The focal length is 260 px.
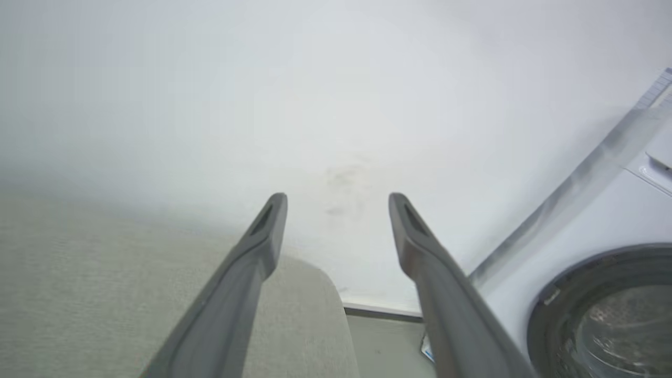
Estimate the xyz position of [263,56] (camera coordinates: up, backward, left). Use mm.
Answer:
(206, -410, 115)

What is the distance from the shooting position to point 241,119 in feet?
1.493

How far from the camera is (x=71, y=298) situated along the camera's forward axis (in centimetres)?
24.6

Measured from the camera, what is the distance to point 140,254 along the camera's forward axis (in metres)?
0.325

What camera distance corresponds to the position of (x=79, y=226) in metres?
0.320

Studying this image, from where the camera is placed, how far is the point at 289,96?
446 mm

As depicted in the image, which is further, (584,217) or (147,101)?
(584,217)

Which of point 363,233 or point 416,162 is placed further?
point 363,233

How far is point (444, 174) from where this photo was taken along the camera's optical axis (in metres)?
0.569

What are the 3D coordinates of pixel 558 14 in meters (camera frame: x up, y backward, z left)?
(0.297, -0.428, -0.391)

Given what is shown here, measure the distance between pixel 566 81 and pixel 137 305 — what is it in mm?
777

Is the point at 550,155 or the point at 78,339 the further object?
the point at 550,155

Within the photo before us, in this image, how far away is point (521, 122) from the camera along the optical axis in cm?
52.3

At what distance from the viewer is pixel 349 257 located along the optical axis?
664mm

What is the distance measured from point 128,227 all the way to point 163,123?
0.187 m

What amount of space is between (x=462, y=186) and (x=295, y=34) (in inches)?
18.43

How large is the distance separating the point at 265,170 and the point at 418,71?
0.338 metres

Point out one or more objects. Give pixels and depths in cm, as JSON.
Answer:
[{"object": "white washing machine", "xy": [604, 273], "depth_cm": 53.9}]
